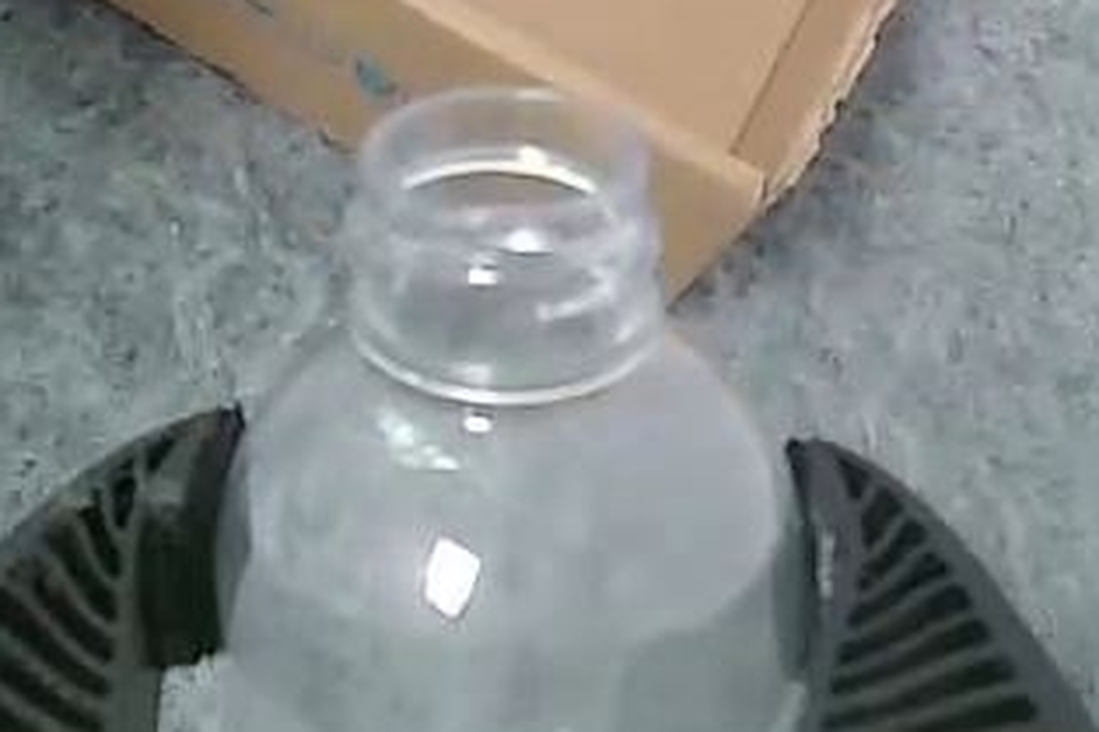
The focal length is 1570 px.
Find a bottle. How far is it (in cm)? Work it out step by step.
Pixel: (516, 558)
Endpoints: (218, 574), (806, 574)
Apparent span = 806 − 218 = 588 px
True span ≈ 4.5 cm
Distance = focal length × true span / apparent span = 1570 × 4.5 / 588 = 12.0 cm
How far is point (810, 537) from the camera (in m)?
0.120
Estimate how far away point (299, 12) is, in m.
0.255
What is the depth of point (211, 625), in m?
0.121
